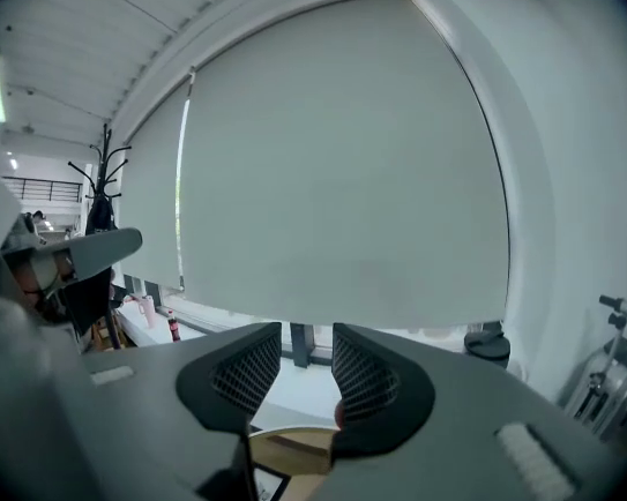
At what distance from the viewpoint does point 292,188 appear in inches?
27.62

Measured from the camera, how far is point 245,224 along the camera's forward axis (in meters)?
0.79

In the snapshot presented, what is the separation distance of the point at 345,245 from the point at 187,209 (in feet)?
3.25

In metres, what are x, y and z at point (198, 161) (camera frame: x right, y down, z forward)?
(-0.722, -0.553, 0.876)

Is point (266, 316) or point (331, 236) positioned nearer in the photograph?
point (331, 236)

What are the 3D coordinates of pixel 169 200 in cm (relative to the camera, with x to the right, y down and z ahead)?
(-104.3, -35.1, 99.6)

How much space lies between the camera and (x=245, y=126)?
74.9 centimetres

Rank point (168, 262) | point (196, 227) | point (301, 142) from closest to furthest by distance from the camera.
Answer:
point (301, 142)
point (196, 227)
point (168, 262)

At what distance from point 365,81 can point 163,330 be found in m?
2.09

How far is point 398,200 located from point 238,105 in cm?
99.6

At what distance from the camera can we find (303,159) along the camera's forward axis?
2.214 feet

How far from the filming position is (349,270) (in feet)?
2.18

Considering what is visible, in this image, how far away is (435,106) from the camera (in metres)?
0.48

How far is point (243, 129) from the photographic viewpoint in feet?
2.48

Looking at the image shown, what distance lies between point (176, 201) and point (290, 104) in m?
0.96

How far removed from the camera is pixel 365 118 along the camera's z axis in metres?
0.58

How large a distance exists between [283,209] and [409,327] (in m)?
0.71

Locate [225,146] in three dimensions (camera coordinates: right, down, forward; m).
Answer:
(-0.486, -0.577, 0.799)

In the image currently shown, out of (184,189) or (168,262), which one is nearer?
(184,189)

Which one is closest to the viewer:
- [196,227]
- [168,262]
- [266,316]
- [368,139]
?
[368,139]

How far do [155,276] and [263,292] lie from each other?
1.14 m

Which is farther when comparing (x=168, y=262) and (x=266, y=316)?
(x=168, y=262)

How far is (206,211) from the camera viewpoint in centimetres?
87.5
